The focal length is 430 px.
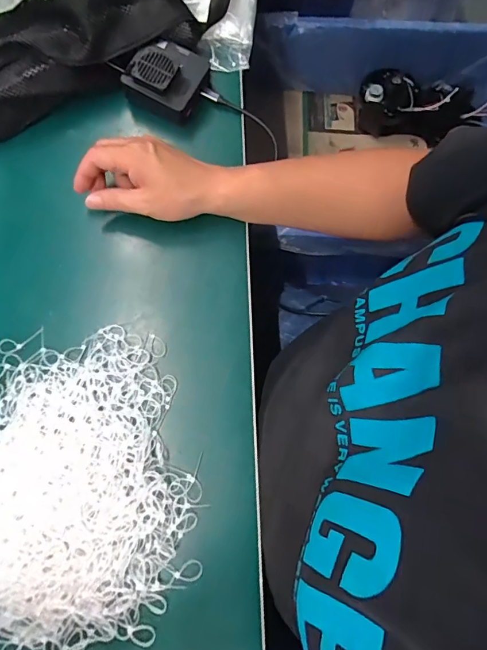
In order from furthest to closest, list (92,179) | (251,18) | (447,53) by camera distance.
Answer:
1. (447,53)
2. (251,18)
3. (92,179)

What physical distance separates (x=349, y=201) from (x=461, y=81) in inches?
24.17

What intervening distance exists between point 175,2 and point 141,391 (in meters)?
0.42

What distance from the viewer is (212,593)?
0.40 m

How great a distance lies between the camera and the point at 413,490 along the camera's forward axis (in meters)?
0.23

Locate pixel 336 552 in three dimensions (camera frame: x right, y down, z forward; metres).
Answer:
(0.049, 0.116, 0.254)

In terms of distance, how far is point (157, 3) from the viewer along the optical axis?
436 mm

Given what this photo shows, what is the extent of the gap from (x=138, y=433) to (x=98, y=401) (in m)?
0.04

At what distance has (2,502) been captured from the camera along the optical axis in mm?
362

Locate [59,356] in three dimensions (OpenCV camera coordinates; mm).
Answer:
(-174, 25, 418)

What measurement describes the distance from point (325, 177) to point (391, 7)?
636 mm

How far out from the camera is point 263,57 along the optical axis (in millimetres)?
745

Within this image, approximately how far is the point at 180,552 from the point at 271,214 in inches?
12.02

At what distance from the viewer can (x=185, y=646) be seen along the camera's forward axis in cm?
38.8

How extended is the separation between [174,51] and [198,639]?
0.54 m

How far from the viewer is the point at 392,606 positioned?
0.687 feet

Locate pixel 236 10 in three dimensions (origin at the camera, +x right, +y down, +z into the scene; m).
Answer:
(-0.008, -0.372, 0.454)

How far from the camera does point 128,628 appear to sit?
15.32 inches

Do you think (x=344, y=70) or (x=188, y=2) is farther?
(x=344, y=70)

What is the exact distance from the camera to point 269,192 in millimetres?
395

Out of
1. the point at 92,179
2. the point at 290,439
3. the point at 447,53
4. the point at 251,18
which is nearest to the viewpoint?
the point at 290,439

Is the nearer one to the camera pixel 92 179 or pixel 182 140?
pixel 92 179
